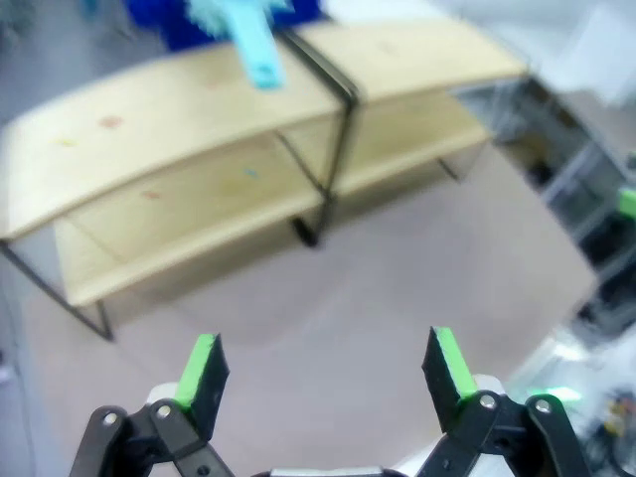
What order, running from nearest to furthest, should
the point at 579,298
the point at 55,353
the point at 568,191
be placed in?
the point at 55,353 → the point at 579,298 → the point at 568,191

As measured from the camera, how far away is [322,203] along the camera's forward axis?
54.6cm

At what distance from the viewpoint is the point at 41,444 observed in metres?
0.456

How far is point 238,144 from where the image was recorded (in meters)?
0.350

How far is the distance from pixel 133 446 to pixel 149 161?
0.951ft

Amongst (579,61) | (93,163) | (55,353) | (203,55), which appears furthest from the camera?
(579,61)

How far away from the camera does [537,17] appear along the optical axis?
2009 millimetres

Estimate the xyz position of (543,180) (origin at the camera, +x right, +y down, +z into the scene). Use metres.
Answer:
(1.495, -0.424, 2.066)

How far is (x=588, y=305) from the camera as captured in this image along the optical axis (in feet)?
5.112

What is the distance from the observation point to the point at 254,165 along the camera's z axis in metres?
0.562

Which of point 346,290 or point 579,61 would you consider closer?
point 346,290

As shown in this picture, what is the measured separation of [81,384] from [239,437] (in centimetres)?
28.9

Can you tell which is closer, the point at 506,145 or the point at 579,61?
the point at 579,61

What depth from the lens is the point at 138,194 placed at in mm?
506

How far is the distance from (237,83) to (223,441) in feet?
1.682

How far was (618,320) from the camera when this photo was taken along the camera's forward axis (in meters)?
1.454

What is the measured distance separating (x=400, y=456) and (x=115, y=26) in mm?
3652

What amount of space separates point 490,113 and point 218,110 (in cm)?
188.3

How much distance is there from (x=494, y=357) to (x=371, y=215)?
0.382m

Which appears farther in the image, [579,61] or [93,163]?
[579,61]

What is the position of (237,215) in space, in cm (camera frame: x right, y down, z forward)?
(-11.8, -4.1, 51.0)

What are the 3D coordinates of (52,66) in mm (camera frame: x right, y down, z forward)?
(-2244, -1494, 2163)

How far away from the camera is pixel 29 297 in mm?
541
